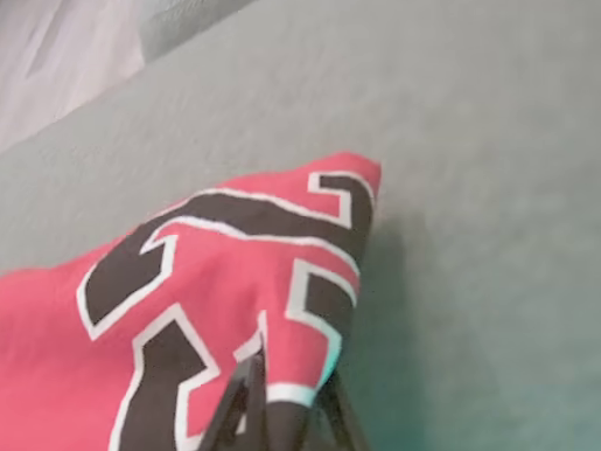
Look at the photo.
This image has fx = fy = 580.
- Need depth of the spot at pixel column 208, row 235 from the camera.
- around 13.7 cm
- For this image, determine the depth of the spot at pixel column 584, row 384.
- around 11.3 cm
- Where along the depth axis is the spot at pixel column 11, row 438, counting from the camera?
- around 14.7 cm
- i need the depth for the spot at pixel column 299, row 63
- around 23.9 cm
